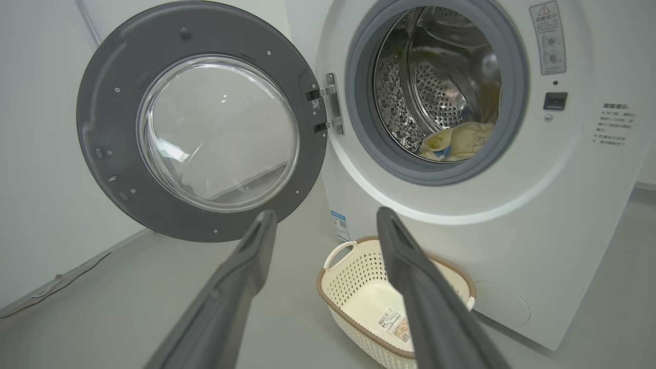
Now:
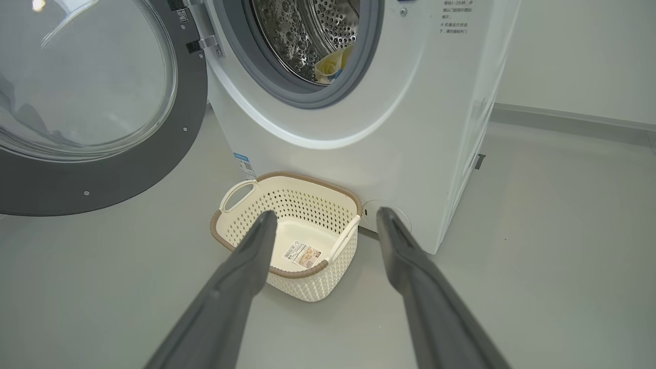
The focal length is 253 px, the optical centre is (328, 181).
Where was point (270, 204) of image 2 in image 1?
[365, 266]
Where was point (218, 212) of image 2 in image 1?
[323, 270]
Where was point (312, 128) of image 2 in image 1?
[422, 201]
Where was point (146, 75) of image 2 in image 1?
[285, 150]
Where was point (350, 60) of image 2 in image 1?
[479, 150]
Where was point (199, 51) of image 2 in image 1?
[323, 131]
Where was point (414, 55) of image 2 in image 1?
[557, 156]
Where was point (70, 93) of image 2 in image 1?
[233, 164]
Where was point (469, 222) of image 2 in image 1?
[592, 315]
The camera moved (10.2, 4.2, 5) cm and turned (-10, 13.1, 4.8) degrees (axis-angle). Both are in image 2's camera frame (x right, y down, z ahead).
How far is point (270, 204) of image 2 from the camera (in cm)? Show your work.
Same point in image 1: (365, 266)
Lens distortion: small
Corrected for the turn = (365, 266) rotated by (10, -13.1, -4.8) degrees = (311, 218)
Parallax in x = 311 - 270 = 41 px
Pixels from centre = 311 - 328 = -17 px
Depth = (focal length × move right - pixels from centre × move ahead) / parallax = (253 × 10.2 - (-17) × 5) / 41 = (2580.6 - (-85)) / 41 = 2665.6 / 41 = 65.0 cm
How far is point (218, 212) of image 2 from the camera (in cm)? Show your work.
Same point in image 1: (323, 270)
Lens distortion: small
Corrected for the turn = (323, 270) rotated by (10, -13.1, -4.8) degrees = (271, 227)
Parallax in x = 271 - 218 = 53 px
Pixels from centre = 271 - 328 = -57 px
Depth = (focal length × move right - pixels from centre × move ahead) / parallax = (253 × 10.2 - (-57) × 5) / 53 = (2580.6 - (-285)) / 53 = 2865.6 / 53 = 54.1 cm
